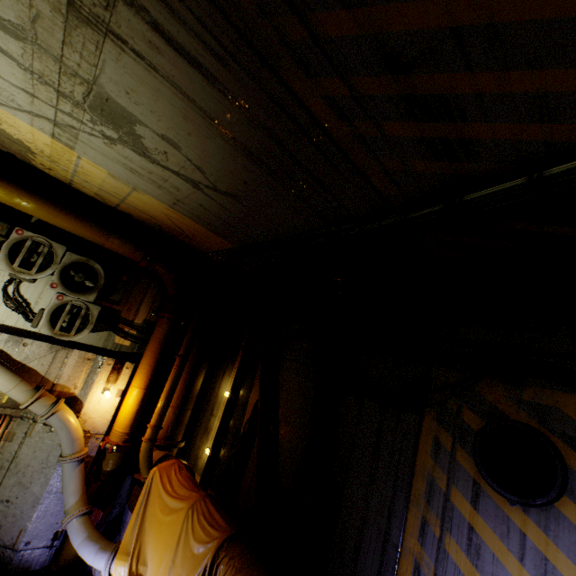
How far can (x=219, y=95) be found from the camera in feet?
8.88

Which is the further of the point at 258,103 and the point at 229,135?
the point at 229,135

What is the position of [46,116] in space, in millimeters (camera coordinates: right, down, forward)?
(-3245, -2302, 3867)

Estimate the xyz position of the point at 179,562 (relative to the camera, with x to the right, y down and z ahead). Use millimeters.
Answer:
(-1683, 4252, 4469)

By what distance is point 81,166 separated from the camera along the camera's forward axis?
4953 millimetres

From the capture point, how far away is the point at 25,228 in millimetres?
5770

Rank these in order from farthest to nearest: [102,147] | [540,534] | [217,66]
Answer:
[102,147]
[540,534]
[217,66]

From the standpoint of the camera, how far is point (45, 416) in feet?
17.7

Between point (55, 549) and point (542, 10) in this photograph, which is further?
point (55, 549)

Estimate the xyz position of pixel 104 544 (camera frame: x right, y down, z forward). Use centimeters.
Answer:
(-321, 449, 505)

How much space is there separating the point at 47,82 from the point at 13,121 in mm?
1703

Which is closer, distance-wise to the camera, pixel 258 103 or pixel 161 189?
pixel 258 103

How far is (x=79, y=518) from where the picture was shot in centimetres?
523

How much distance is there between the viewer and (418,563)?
3.48 meters

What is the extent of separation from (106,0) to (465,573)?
635 cm

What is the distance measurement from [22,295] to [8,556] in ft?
15.9

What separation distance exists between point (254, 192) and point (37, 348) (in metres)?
5.36

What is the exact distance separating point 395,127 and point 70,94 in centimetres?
361

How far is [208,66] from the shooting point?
96.4 inches

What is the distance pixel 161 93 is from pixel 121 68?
381 millimetres

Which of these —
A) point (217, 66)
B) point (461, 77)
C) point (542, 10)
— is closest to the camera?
point (542, 10)

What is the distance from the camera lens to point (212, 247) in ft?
23.1

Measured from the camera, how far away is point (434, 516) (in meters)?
3.54
